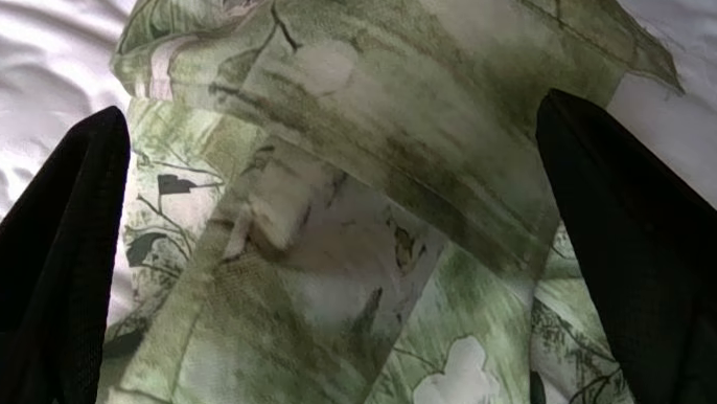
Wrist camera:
The estimated depth of point <711, 117> from the camera is 48.7 centimetres.
The estimated distance from point <662, 108> to point <711, 117> is 3.5 centimetres.
The camera sees point <687, 61> at a depth of 49.6 centimetres.
